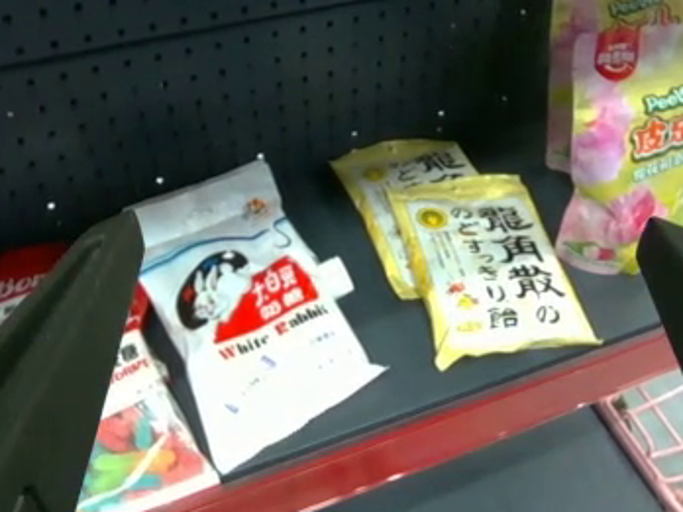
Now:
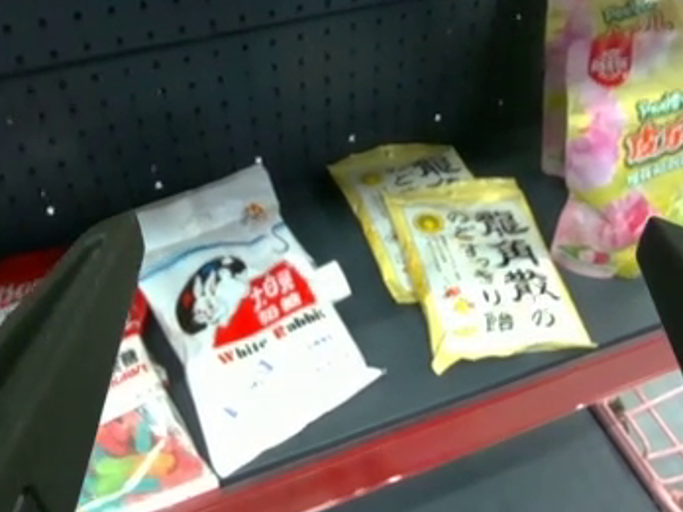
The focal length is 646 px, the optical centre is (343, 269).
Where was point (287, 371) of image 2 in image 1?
[289, 367]
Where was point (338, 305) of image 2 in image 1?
[340, 300]
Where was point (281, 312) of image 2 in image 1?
[283, 308]
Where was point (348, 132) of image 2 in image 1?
[351, 127]
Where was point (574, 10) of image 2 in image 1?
[579, 4]
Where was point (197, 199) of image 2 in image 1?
[198, 194]
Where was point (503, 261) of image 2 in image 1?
[507, 257]
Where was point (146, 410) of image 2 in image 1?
[146, 406]
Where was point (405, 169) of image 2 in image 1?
[408, 165]
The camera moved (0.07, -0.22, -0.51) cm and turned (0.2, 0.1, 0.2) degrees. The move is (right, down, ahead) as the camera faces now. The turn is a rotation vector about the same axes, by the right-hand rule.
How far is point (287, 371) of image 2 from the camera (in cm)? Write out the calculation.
Same point in image 1: (289, 367)
Lens distortion: small
Without the rotation = (289, 367) rotated by (-0.2, -0.1, -0.2) degrees = (288, 370)
Shift in x = 288 − 287 = 1 px, too small to triangulate
Estimated depth ≈ 46.9 cm
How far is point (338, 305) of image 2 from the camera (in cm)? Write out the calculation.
Same point in image 1: (340, 300)
Lens distortion: small
Without the rotation = (340, 300) rotated by (-0.2, -0.1, -0.2) degrees = (339, 302)
Shift in y = 302 − 305 = -3 px, too small to triangulate
Estimated depth ≈ 53.9 cm
